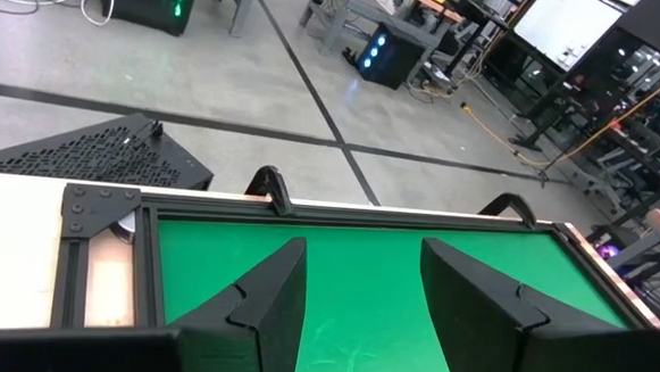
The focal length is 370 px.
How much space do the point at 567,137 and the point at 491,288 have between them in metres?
5.528

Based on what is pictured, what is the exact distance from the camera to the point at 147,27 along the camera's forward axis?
2.271 metres

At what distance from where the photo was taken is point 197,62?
2.266 m

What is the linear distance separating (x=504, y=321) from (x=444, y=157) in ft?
10.208

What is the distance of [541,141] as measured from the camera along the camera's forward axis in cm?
475.0

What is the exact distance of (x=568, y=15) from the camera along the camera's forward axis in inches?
168.15

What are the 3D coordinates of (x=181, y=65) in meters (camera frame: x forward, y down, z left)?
(2.150, -0.704, 0.870)

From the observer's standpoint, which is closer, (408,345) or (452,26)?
(408,345)

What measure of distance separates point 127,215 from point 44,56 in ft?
6.158

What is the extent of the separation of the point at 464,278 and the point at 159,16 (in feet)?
8.607

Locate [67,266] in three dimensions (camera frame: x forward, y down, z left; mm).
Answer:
(285, 63, 205)

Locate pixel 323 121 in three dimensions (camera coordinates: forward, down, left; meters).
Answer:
(2.494, -0.436, 0.046)

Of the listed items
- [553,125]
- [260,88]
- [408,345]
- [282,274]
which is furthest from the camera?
[553,125]

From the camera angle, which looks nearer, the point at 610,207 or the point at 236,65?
the point at 236,65

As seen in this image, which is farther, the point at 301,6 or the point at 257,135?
the point at 301,6

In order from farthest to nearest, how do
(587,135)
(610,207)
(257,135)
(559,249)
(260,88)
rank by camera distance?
(610,207) > (587,135) > (260,88) > (257,135) > (559,249)

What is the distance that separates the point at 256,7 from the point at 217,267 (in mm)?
3491

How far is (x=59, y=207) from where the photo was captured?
0.328 meters

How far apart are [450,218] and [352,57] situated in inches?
122.61

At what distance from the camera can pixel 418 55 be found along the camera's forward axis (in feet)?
11.034

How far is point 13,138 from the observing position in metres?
1.330

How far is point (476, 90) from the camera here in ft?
16.834

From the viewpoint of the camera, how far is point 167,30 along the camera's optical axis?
2.312 metres
